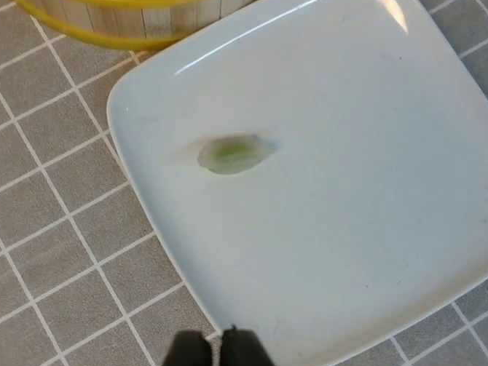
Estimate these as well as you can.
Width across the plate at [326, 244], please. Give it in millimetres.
237mm wide.

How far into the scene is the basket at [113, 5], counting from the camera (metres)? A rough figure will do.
About 0.41m from the camera.

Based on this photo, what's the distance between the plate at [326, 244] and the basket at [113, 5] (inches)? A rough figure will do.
Just about 8in.

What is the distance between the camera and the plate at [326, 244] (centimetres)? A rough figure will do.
The plate at [326, 244] sits about 44cm away.

